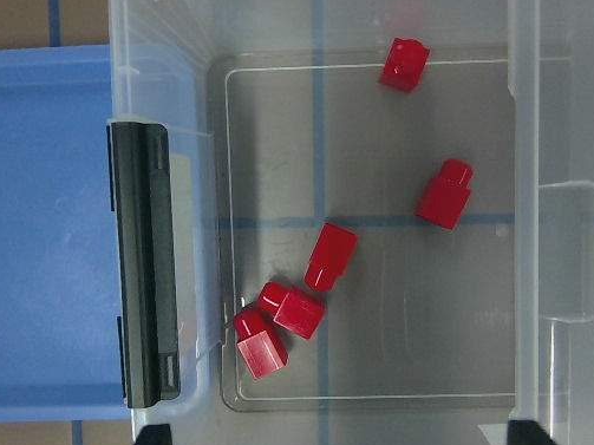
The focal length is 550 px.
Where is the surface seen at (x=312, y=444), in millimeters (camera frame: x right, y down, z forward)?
(14, 209, 510)

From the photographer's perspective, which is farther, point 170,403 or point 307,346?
point 307,346

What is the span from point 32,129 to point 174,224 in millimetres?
240

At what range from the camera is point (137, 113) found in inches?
12.81

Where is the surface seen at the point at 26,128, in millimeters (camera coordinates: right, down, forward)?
(-249, -87, 504)

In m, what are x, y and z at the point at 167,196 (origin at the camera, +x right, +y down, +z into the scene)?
(-0.077, -0.015, 0.324)

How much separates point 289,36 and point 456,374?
0.336 m

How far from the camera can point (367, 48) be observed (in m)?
0.484

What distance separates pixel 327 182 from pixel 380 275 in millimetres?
98

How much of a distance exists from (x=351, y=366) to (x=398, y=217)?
0.475 feet

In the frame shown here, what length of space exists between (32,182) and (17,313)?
0.126m

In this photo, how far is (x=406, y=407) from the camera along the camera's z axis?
0.507 meters

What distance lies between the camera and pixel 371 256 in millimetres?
499

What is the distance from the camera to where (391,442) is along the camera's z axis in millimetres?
508

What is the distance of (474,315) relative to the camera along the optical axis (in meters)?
0.500

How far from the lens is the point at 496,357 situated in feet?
1.644

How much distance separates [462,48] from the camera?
481 mm

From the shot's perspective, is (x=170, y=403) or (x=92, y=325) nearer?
(x=170, y=403)

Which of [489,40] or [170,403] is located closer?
[170,403]

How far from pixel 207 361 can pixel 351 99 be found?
26.0cm

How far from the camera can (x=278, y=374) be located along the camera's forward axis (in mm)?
507
